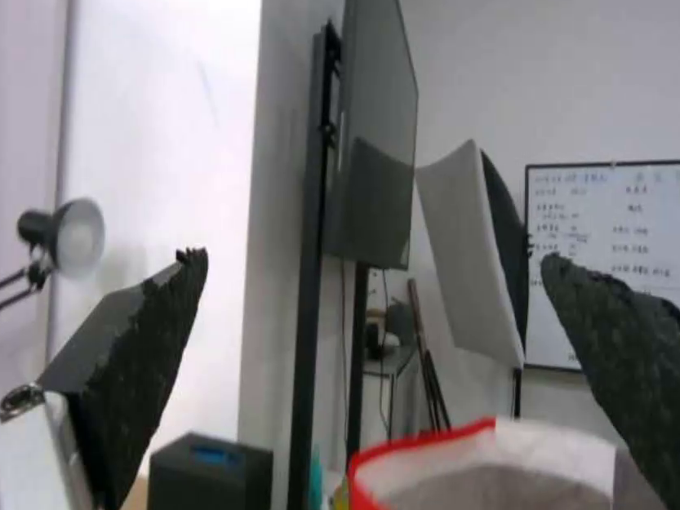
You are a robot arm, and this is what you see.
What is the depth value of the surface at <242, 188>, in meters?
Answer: 0.84 metres
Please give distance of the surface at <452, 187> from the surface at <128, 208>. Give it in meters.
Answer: 1.21 metres
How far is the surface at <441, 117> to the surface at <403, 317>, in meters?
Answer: 1.10 metres
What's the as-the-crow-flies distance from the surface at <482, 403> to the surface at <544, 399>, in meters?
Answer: 0.39 metres
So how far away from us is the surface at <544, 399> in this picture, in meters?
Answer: 2.59 metres
